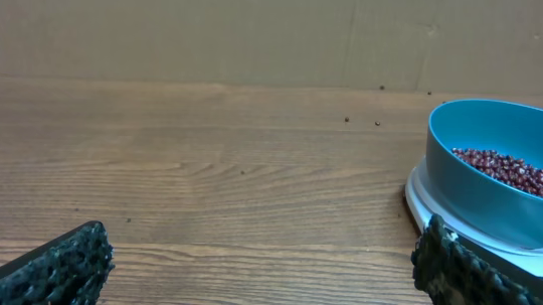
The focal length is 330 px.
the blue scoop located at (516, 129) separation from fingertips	14 inches
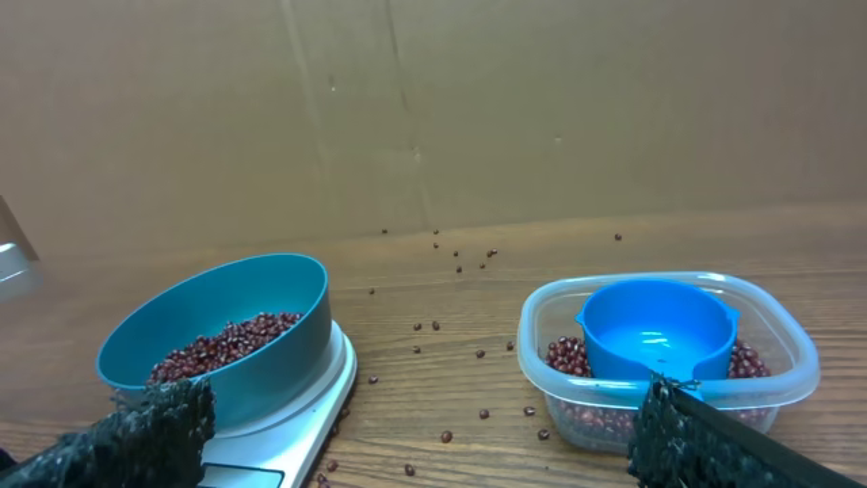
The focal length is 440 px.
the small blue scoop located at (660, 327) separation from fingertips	11 inches
